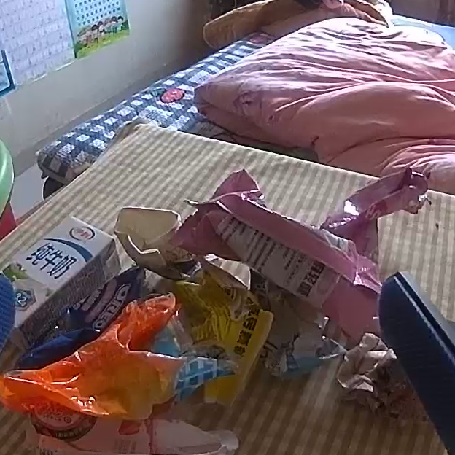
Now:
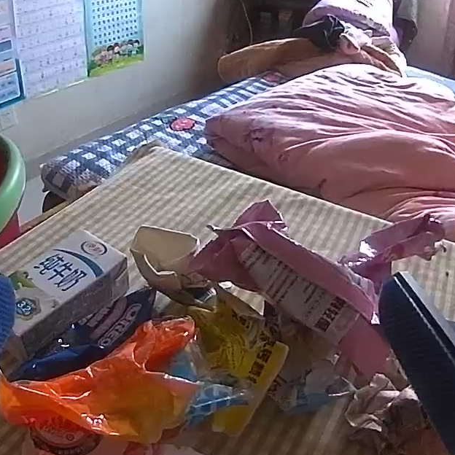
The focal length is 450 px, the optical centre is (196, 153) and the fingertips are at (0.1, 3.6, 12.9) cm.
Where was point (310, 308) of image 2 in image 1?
[290, 274]
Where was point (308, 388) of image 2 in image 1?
[297, 352]
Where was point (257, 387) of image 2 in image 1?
[244, 356]
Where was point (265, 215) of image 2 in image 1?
[241, 185]
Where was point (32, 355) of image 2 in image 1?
[32, 344]
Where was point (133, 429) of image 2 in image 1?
[123, 407]
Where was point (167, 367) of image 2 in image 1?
[151, 345]
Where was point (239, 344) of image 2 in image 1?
[224, 315]
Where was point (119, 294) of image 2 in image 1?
[111, 275]
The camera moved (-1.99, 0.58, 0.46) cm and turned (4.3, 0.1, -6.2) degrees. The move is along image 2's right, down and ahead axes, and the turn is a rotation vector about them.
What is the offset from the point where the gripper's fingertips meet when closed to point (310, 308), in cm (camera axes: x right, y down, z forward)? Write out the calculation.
Match in image 1: (290, 274)
Lens distortion: too large to triangulate
Depth: about 24.9 cm
Right of the camera: about 6.7 cm
Down from the camera: about 9.2 cm
From the fingertips = (right, down, depth) - fingertips = (6.7, 9.2, 24.9) - (0.1, 3.6, 12.9) = (6.6, 5.6, 12.0) cm
Between the fingers? no
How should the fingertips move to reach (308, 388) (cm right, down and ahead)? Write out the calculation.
Match in image 1: (297, 352)
Lens distortion: too large to triangulate
Depth: about 23.8 cm
Right of the camera: about 6.8 cm
Down from the camera: about 14.1 cm
From the fingertips = (right, down, depth) - fingertips = (6.8, 14.1, 23.8) - (0.1, 3.6, 12.9) = (6.7, 10.5, 10.9) cm
Between the fingers? no
